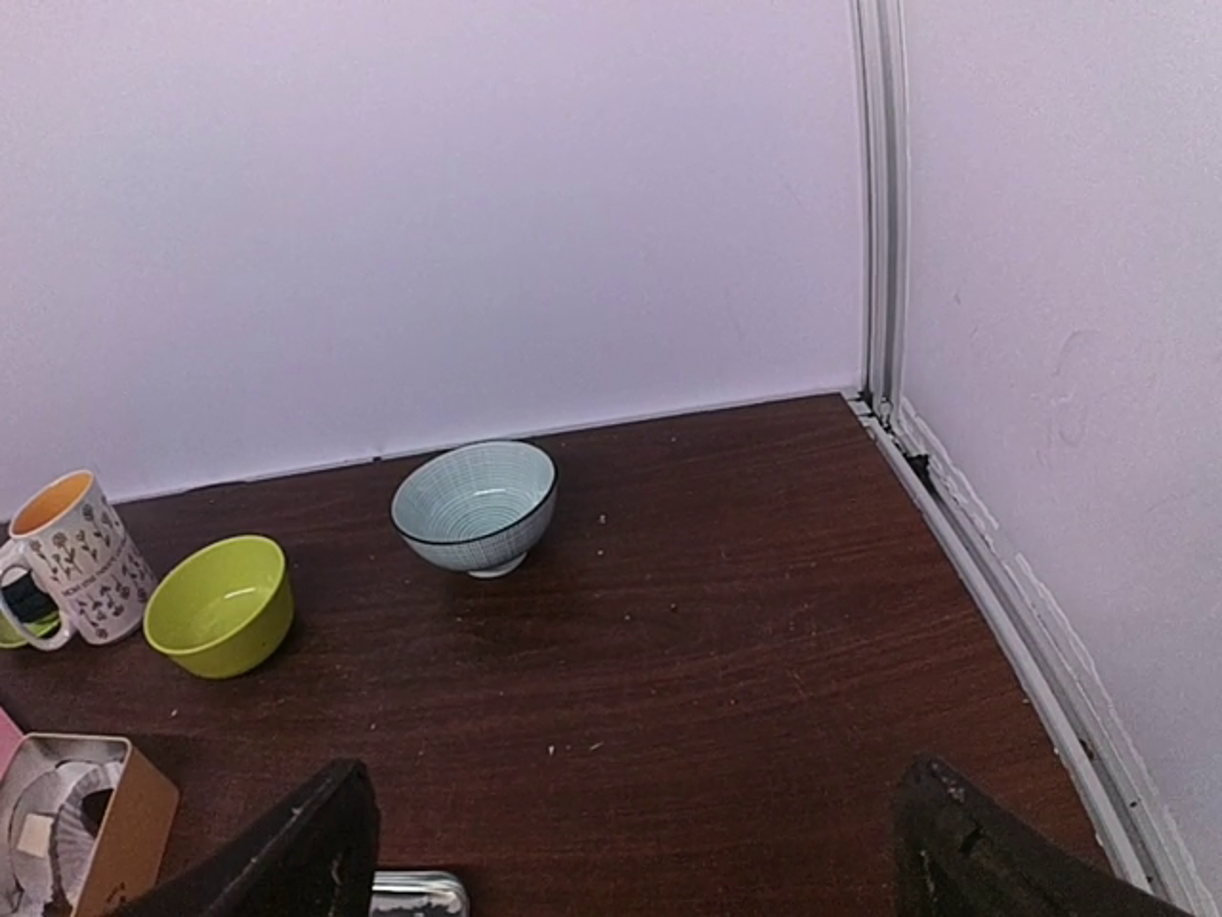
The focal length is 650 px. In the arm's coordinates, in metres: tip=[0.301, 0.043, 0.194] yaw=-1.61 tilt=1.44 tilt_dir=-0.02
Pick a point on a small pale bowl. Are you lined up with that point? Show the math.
Small pale bowl: at (478, 505)
Going straight down, the gripper lands: below the picture
Offset right in the picture ≈ -0.126 m
Offset up in the picture ≈ 0.316 m
Picture right, in the arm's axes = (cos(yaw), sin(yaw)) = (cos(-1.61), sin(-1.61)) = (-0.039, -0.999)
Picture up, in the arm's axes = (-sin(yaw), cos(yaw)) = (0.999, -0.039)
Move = offset right × picture right + offset up × picture up = -0.126 × (-0.039, -0.999) + 0.316 × (0.999, -0.039) = (0.321, 0.114) m
New position = tip + move = (0.301, 0.043) + (0.321, 0.114) = (0.622, 0.157) m
Length of the move = √(0.321² + 0.114²) = 0.341 m
Lined up (within 0.02 m)? 0.341 ≥ 0.02, so no
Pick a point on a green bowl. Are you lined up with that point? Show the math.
Green bowl: at (218, 616)
Going straight down, the gripper lands: below the picture
Offset right in the picture ≈ -0.323 m
Offset up in the picture ≈ 0.231 m
Picture right, in the arm's axes = (cos(yaw), sin(yaw)) = (cos(-1.61), sin(-1.61)) = (-0.039, -0.999)
Picture up, in the arm's axes = (-sin(yaw), cos(yaw)) = (0.999, -0.039)
Move = offset right × picture right + offset up × picture up = -0.323 × (-0.039, -0.999) + 0.231 × (0.999, -0.039) = (0.243, 0.314) m
New position = tip + move = (0.301, 0.043) + (0.243, 0.314) = (0.544, 0.357) m
Length of the move = √(0.243² + 0.314²) = 0.397 m
Lined up (within 0.02 m)? 0.397 ≥ 0.02, so no
